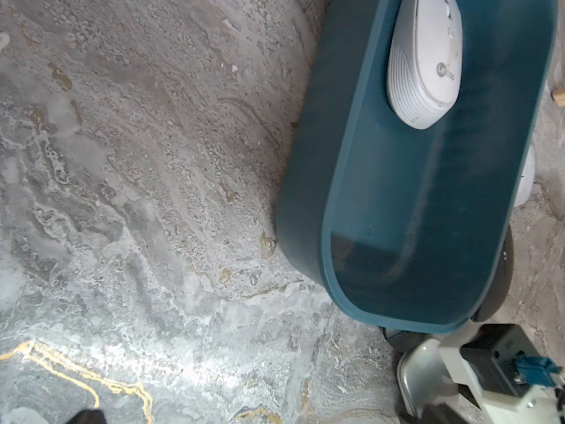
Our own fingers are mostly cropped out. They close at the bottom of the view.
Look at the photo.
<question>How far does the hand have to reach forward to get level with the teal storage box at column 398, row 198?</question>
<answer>Around 0.181 meters</answer>
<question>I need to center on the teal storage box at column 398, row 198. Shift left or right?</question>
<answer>Right</answer>
